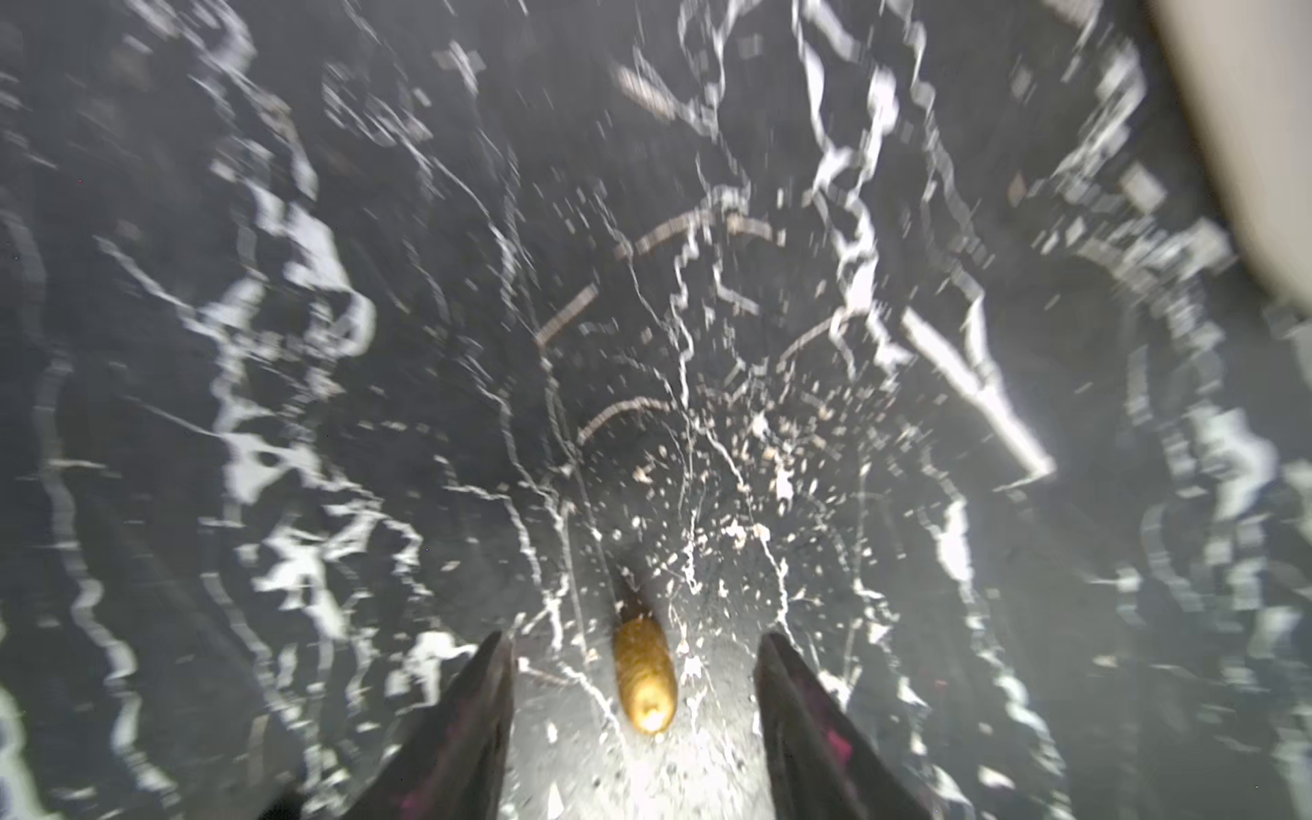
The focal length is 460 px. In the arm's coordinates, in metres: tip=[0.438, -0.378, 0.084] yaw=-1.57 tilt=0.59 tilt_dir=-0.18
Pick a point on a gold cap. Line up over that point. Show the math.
Gold cap: pixel (644, 685)
Going straight down, the gripper lands at: (619, 577)
Gap right in the picture ≈ 0.004 m
Gap up in the picture ≈ -0.019 m
Picture right, in the arm's axes = (cos(yaw), sin(yaw)) = (cos(-1.57), sin(-1.57)) = (0.001, -1.000)
Picture up, in the arm's axes = (-sin(yaw), cos(yaw)) = (1.000, 0.001)
Move = gap right × picture right + gap up × picture up = 0.004 × (0.001, -1.000) + (-0.019) × (1.000, 0.001) = (-0.019, -0.004) m
New position = tip + move = (0.438, -0.378) + (-0.019, -0.004) = (0.419, -0.382) m
Length of the move = √((-0.019)² + (-0.004)²) = 0.019 m
Lined up before the move (within 0.02 m)? 0.019 < 0.02, so yes
